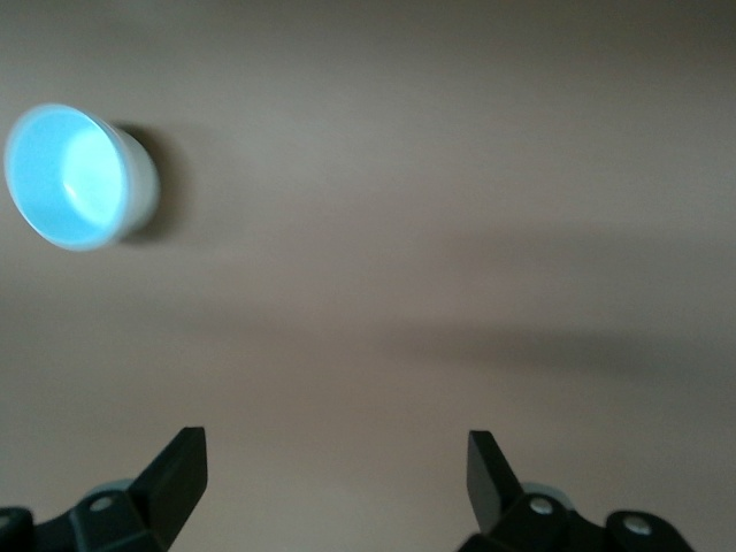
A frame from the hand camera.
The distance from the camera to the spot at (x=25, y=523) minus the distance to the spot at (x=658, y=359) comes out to -26.7cm.
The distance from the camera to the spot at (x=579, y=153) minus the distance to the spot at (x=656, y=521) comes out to 25.9cm.
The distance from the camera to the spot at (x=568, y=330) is 37.7cm.
